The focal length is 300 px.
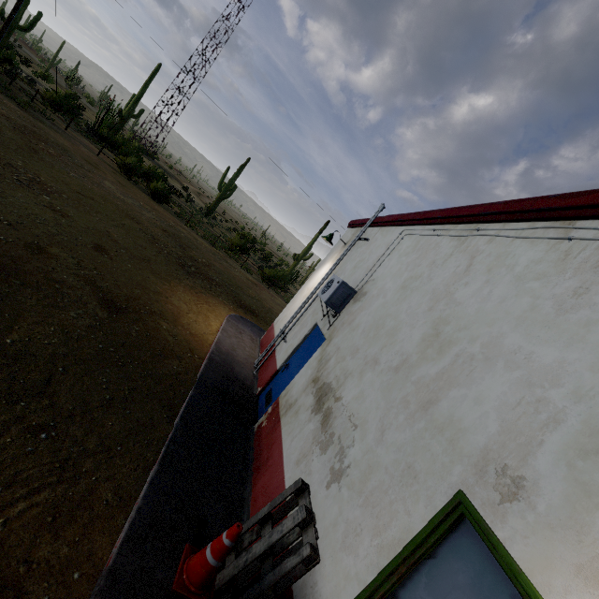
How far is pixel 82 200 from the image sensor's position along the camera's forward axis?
9.93 m

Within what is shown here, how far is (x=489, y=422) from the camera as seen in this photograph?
2.12m

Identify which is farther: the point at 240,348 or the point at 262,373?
the point at 240,348

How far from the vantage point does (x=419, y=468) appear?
7.68 feet

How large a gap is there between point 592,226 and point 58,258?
8.13 meters

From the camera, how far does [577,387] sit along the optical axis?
1818 millimetres

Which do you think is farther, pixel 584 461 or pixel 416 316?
pixel 416 316

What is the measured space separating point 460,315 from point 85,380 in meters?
4.69

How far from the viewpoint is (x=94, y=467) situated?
319 cm

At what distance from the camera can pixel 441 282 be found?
366 centimetres

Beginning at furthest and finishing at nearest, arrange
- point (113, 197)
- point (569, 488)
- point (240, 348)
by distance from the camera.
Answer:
point (113, 197) > point (240, 348) > point (569, 488)

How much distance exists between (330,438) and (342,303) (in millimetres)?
2618

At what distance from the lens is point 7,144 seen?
389 inches

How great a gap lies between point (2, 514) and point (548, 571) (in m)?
3.70

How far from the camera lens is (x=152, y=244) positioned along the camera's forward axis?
11.1 m

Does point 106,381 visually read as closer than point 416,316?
No

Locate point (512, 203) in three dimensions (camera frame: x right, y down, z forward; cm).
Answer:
(236, -107, 333)

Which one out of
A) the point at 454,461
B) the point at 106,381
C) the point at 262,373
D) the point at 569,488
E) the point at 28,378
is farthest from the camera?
the point at 262,373

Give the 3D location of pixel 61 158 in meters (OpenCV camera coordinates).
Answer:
(-10.28, -6.08, 12.93)

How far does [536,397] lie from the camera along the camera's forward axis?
1968 millimetres

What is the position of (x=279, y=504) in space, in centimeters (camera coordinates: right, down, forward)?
(-22, 220, 322)

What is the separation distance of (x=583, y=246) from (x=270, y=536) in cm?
379

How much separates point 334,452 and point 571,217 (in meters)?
3.18
